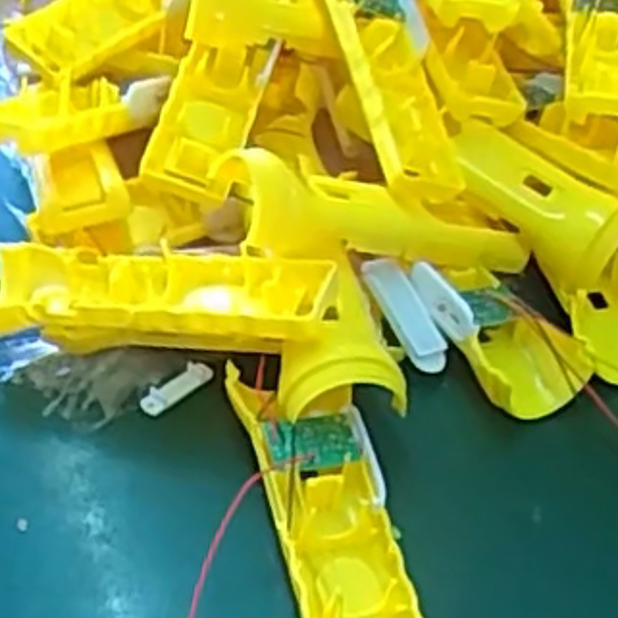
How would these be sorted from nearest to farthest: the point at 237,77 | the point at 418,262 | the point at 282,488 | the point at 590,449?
the point at 282,488
the point at 590,449
the point at 418,262
the point at 237,77

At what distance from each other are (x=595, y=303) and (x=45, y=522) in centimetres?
28.2

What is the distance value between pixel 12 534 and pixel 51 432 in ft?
0.182

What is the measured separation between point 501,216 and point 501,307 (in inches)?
2.42

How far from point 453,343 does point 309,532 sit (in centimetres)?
12.6

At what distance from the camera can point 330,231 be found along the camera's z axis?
0.483 metres

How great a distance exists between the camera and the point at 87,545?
42.3cm

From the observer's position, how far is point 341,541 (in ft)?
1.347

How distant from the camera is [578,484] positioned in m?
0.447

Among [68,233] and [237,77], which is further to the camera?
[237,77]

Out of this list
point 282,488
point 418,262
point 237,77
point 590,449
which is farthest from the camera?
point 237,77

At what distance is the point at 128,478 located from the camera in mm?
445

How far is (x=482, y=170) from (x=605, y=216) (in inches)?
2.63

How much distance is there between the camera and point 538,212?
0.533m

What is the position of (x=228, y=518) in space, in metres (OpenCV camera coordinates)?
(-0.032, 0.083, 0.423)

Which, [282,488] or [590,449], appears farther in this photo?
[590,449]

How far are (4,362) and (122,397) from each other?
59 mm

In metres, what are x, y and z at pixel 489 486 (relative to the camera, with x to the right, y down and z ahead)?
(0.077, 0.075, 0.453)

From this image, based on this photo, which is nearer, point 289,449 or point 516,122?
point 289,449

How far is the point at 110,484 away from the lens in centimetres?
44.3

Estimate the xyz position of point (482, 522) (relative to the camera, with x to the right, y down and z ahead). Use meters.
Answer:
(0.072, 0.088, 0.437)

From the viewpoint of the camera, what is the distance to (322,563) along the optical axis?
0.404 meters

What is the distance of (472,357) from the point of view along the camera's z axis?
478 mm
